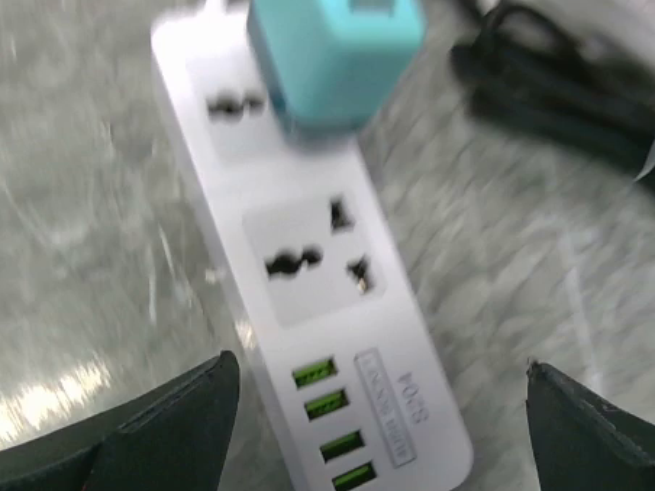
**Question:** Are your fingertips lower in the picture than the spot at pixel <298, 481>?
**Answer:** No.

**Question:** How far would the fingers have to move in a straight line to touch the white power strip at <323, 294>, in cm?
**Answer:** Roughly 4.4 cm.

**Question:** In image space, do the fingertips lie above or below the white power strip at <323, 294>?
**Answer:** Below.

